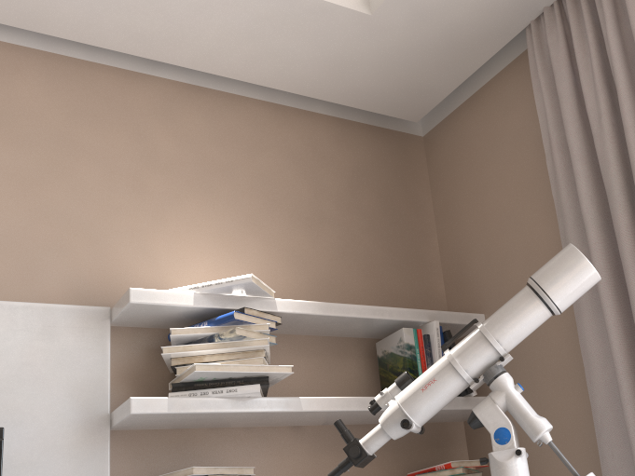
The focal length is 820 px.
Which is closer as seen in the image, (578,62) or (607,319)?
(607,319)

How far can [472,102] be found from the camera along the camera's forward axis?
11.0 feet

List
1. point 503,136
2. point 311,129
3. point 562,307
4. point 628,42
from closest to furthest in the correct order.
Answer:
point 562,307, point 628,42, point 503,136, point 311,129

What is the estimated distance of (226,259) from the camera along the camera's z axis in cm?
298

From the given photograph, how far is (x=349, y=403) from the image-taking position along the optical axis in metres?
2.71

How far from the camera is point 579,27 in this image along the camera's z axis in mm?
2693

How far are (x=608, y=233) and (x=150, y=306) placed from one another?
4.64 feet

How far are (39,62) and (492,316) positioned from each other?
183cm

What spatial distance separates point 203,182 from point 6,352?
2.95 ft

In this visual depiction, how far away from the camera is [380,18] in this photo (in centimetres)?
288

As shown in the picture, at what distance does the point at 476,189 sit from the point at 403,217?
35 cm

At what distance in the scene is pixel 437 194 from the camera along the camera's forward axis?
3.51 metres

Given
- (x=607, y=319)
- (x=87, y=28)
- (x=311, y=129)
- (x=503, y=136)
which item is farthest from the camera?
(x=311, y=129)

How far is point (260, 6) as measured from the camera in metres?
2.81

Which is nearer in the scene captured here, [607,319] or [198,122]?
[607,319]

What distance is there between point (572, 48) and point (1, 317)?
1.99 metres

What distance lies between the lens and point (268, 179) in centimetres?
319

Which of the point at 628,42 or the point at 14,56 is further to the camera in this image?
the point at 14,56

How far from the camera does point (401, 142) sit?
11.8 feet

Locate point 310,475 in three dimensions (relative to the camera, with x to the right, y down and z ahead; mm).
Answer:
(-22, 807, 2804)

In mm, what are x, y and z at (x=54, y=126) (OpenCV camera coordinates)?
(-842, -363, 2893)

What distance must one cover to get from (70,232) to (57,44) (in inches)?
27.3

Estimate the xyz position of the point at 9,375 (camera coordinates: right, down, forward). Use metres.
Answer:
(-0.85, 0.39, 2.48)
